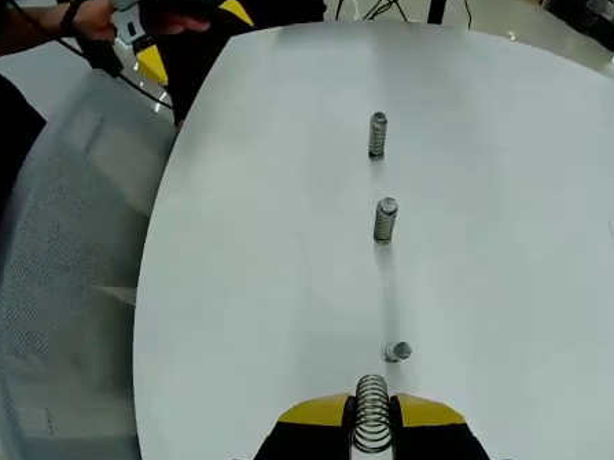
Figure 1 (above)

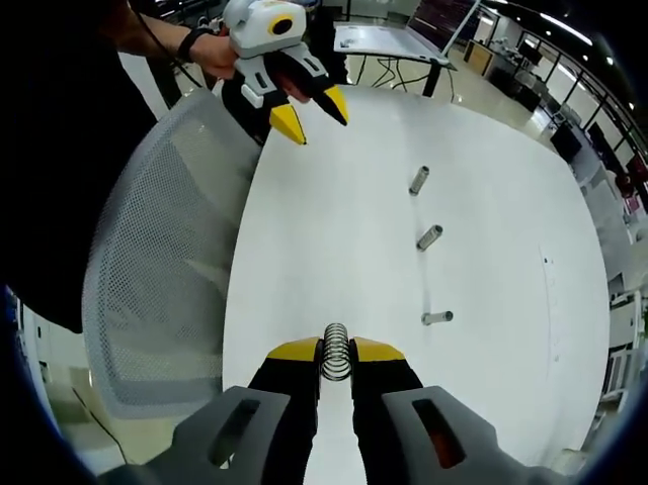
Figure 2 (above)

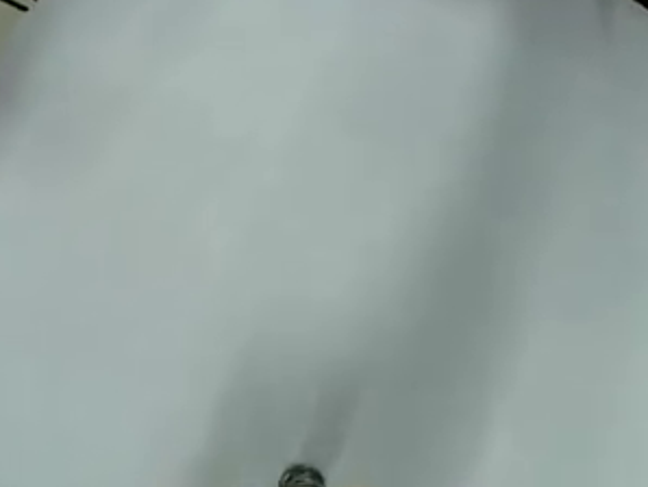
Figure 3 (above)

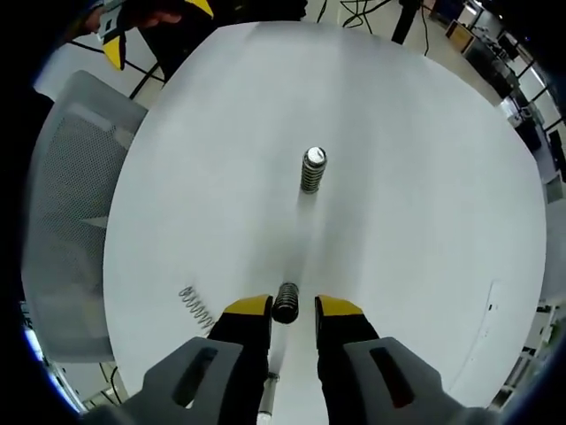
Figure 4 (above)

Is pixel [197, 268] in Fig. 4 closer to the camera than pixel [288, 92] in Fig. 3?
Yes
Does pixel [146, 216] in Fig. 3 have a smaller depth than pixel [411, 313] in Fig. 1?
Yes
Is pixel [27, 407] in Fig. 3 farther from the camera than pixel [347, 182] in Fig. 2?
No
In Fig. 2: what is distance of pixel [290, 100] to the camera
16.6 inches
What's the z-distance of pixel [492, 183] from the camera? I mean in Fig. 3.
7.7 inches
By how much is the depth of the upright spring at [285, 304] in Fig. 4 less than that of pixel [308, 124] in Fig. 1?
9.1 inches
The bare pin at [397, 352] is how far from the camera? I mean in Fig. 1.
6.3 inches
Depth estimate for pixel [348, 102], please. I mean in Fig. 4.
7.1 inches
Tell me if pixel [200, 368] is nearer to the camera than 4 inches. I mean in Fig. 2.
No
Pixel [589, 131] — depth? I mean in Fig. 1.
11.2 inches
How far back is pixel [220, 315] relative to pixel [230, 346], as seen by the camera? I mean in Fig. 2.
3.0 inches
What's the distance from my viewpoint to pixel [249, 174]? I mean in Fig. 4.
6.6 inches
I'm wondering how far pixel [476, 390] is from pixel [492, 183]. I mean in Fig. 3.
3.5 inches
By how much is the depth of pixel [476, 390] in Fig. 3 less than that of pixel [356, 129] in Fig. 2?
8.4 inches
